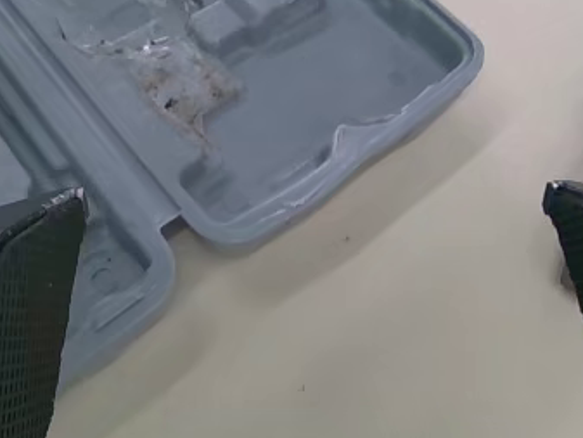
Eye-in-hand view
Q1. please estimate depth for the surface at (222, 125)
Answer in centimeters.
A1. 22.9cm

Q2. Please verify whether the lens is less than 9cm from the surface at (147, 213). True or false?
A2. false

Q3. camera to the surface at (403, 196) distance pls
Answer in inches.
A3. 9.1in

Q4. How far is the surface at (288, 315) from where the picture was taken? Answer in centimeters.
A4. 21.0cm

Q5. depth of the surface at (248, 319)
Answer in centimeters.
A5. 20.9cm

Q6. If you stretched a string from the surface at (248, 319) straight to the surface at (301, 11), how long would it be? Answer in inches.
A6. 4.5in

